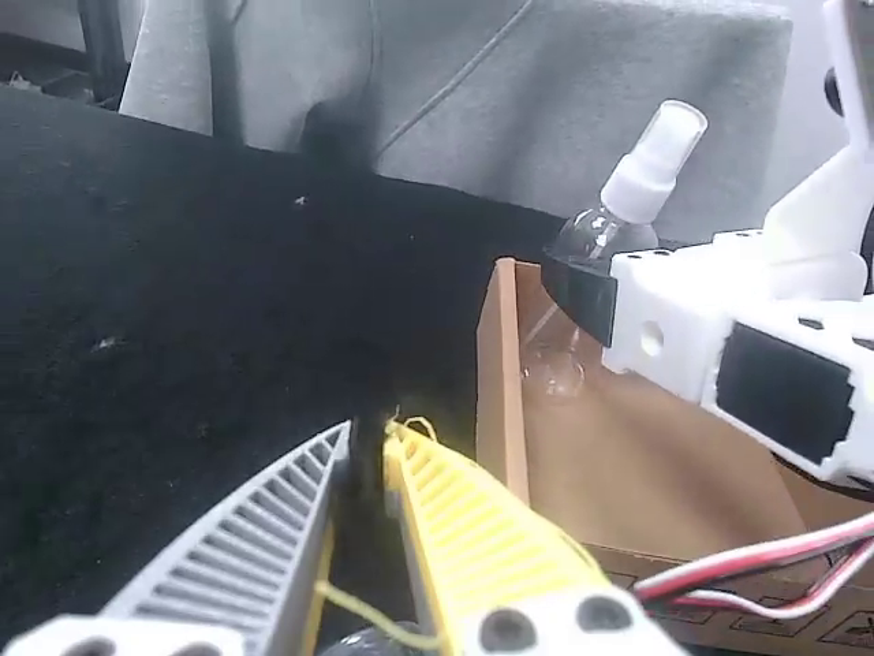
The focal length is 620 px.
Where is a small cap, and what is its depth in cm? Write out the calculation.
Position in the image: (635, 192)
Edges: (634, 148), (677, 175)
Span in the image = sqrt((677 - 634)**2 + (175 - 148)**2) = 51 px
Physical span ~ 2.0 cm
Distance from the camera = focal length * physical span / span in the image = 620 * 2.0 / 51 = 24.3 cm
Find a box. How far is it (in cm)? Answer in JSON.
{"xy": [638, 472], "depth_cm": 28.2}
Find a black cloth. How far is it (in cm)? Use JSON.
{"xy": [210, 297], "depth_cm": 33.7}
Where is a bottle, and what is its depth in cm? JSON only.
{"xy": [617, 226], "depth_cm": 25.9}
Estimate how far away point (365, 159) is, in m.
0.539
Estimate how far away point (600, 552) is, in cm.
19.7
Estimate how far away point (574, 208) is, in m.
0.553
